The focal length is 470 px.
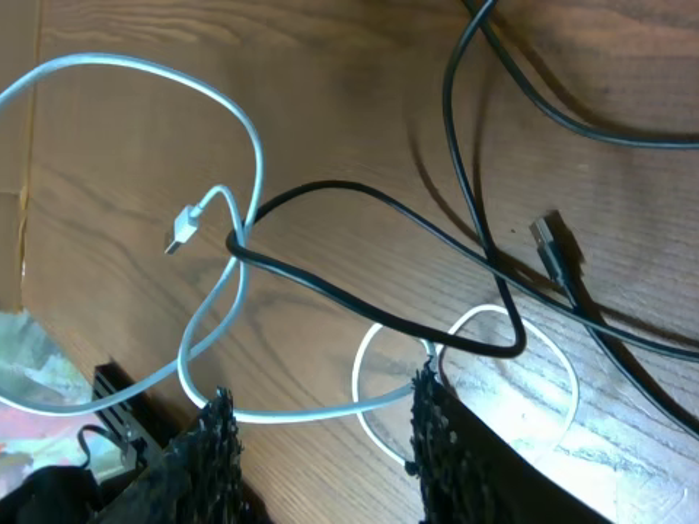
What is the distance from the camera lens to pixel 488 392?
10.77 inches

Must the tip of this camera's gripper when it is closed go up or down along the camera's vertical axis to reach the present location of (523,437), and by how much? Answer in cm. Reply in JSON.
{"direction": "down", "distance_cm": 6.0}

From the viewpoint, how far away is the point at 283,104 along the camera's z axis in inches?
14.33

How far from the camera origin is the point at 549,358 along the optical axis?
253 millimetres

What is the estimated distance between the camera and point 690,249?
21.6 cm

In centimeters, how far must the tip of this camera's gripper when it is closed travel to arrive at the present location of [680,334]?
19.7

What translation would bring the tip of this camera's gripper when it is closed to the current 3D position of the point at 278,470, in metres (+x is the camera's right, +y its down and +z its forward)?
(-0.050, 0.138, 0.291)

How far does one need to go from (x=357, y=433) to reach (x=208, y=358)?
176 mm

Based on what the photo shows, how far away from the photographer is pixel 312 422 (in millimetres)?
359

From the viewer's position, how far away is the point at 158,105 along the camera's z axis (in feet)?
1.564

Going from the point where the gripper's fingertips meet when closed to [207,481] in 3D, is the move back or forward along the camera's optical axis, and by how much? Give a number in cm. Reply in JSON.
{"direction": "back", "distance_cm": 2.6}

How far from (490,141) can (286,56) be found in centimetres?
18.2

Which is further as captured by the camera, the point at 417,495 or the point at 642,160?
the point at 417,495

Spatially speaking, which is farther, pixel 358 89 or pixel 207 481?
pixel 358 89

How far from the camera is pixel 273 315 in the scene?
382mm

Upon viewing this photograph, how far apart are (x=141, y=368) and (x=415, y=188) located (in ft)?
1.296

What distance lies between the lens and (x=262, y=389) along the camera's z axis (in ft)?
1.291

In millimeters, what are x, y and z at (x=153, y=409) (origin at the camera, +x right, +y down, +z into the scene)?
(-216, 163, 504)

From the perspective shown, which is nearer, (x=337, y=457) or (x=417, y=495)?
(x=417, y=495)

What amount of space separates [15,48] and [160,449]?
0.639 metres

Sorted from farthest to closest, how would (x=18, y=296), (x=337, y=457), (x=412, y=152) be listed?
(x=18, y=296), (x=337, y=457), (x=412, y=152)

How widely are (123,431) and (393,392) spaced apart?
36.0 cm

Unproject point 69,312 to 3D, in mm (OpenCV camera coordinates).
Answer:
(-407, 73, 651)

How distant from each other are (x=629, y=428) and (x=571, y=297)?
6.6cm

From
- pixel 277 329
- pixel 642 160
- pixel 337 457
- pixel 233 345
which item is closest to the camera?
pixel 642 160

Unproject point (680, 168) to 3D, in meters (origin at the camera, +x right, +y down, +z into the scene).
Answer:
(0.143, -0.041, 0.216)

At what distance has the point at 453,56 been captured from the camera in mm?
274
